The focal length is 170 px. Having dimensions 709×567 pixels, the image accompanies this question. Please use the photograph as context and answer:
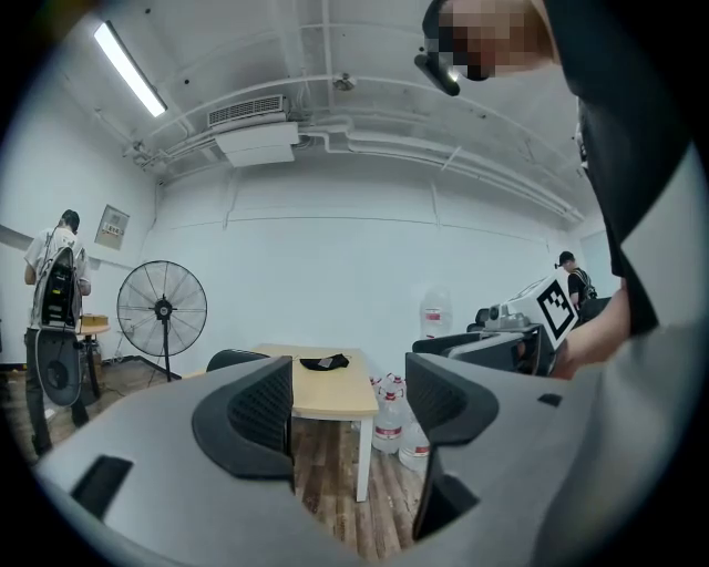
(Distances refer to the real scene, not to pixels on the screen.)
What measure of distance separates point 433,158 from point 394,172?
582 millimetres

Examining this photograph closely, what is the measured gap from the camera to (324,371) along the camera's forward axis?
3.381 feet

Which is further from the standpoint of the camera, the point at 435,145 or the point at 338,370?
the point at 435,145

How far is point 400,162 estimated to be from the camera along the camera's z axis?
2.058 metres

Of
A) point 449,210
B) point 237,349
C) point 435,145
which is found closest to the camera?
point 435,145

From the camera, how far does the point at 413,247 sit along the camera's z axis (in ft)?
6.201

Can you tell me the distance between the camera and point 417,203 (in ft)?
6.476

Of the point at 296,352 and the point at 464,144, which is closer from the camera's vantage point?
the point at 296,352

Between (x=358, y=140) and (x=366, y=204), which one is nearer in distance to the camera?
(x=358, y=140)

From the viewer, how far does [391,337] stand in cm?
174.7

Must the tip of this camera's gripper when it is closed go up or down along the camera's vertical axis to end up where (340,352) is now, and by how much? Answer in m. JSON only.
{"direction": "down", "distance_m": 0.658}

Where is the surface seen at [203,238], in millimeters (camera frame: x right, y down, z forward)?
(-2038, -568, 1808)

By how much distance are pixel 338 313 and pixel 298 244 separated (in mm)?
907

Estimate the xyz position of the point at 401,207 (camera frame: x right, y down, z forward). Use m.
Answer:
(0.618, -0.910, 1.955)

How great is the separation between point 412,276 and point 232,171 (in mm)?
3004

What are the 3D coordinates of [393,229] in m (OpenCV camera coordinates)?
(0.493, -0.599, 1.908)

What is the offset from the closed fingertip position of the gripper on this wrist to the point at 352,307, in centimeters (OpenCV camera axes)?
(-0.2, 23.9, 166.0)

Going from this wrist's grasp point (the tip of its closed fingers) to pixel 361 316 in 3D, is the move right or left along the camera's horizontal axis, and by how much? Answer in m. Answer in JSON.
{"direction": "right", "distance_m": 0.093}

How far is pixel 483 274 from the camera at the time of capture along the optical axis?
6.234 feet

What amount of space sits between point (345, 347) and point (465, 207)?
2462 mm

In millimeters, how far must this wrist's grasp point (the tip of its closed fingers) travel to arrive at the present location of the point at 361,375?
1028

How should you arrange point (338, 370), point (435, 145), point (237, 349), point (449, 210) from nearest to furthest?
point (338, 370) → point (435, 145) → point (237, 349) → point (449, 210)

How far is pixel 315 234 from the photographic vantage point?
186.3 cm

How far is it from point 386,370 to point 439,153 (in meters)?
2.584

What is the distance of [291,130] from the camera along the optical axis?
4.476 feet

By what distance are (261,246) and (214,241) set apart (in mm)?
753

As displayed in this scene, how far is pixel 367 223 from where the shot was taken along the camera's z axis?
6.251 ft
